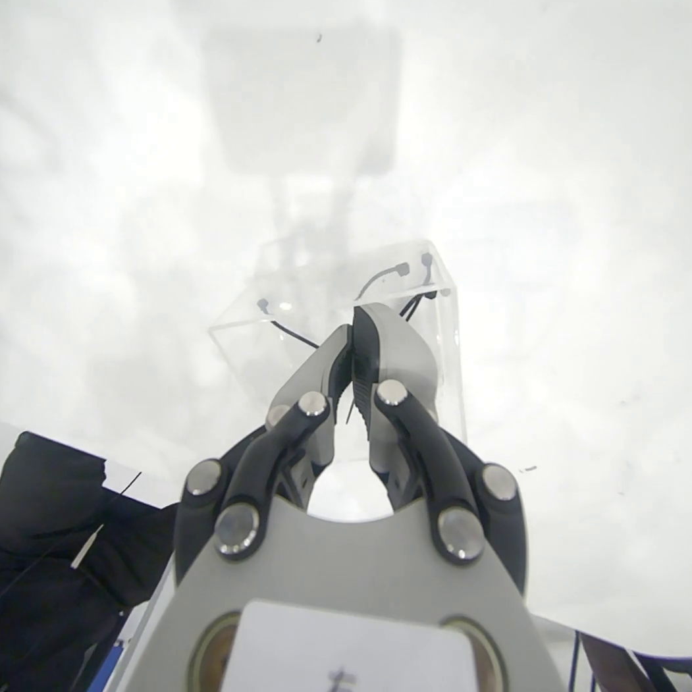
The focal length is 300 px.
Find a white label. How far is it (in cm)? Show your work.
Position in the image: (286, 647)
Endpoints: (233, 646), (471, 646)
Span in the image = 471 − 233 = 238 px
Physical span ≈ 3.4 cm
Depth = focal length × physical span ÷ span in the image = 300 × 3.4 ÷ 238 = 4.3 cm
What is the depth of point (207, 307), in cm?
15.4
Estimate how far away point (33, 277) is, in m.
0.152
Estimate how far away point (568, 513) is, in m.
0.232
